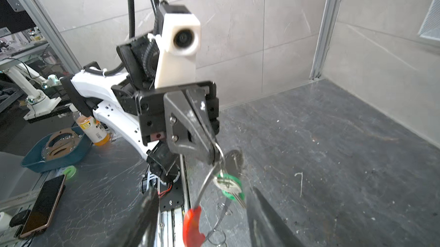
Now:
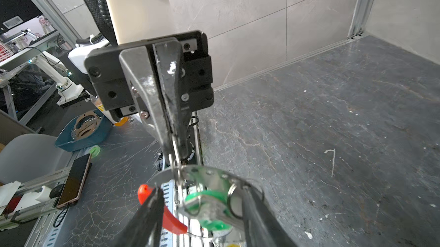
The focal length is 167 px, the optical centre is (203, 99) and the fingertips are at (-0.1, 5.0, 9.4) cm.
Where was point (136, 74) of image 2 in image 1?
[181, 109]
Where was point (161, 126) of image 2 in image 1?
[205, 140]
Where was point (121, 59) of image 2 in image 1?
[166, 99]
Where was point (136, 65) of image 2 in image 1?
[179, 103]
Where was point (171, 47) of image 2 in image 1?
[199, 92]
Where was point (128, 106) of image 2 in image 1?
[157, 133]
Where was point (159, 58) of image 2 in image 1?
[193, 99]
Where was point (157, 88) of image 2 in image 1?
[196, 118]
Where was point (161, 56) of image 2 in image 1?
[194, 98]
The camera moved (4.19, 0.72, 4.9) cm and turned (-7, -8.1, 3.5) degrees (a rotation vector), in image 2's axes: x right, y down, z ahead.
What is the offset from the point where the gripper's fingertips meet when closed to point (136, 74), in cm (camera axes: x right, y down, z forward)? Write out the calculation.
Same point in image 1: (181, 109)
Lens distortion: small
Without the rotation = (181, 109) rotated by (7, 8.1, -3.5) degrees = (205, 89)
Disparity in x = 205 - 136 = 69 px
Pixels from centre = 205 - 203 = 2 px
Depth = (focal length * move right - pixels from centre * move ahead) / disparity = (167 * 4.19 - 2 * 4.9) / 69 = (699.73 - 9.8) / 69 = 689.93 / 69 = 10.0 cm
Right of the camera = (x - centre x) * depth / focal length = (136 - 203) * 10.0 / 167 = -4.0 cm
Down from the camera = (y - centre y) * depth / focal length = (74 - 99) * 10.0 / 167 = -1.5 cm
From the fingertips = (right, down, depth) - fingertips = (-4.0, -1.5, 10.0) - (-0.1, 5.0, 9.4) = (-3.9, -6.5, 0.6) cm
Would closing now pinch that exact spot? no
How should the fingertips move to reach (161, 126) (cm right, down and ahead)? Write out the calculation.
Same point in image 1: (205, 140)
Lens distortion: small
Without the rotation = (205, 140) rotated by (7, 8.1, -3.5) degrees = (230, 118)
Disparity in x = 230 - 161 = 69 px
Pixels from centre = 230 - 203 = 27 px
Depth = (focal length * move right - pixels from centre * move ahead) / disparity = (167 * 4.19 - 27 * 4.9) / 69 = (699.73 - 132.3) / 69 = 567.43 / 69 = 8.2 cm
Right of the camera = (x - centre x) * depth / focal length = (161 - 203) * 8.2 / 167 = -2.1 cm
Down from the camera = (y - centre y) * depth / focal length = (126 - 99) * 8.2 / 167 = 1.3 cm
From the fingertips = (right, down, depth) - fingertips = (-2.1, 1.3, 8.2) - (-0.1, 5.0, 9.4) = (-2.0, -3.7, -1.2) cm
Would closing now pinch that exact spot? no
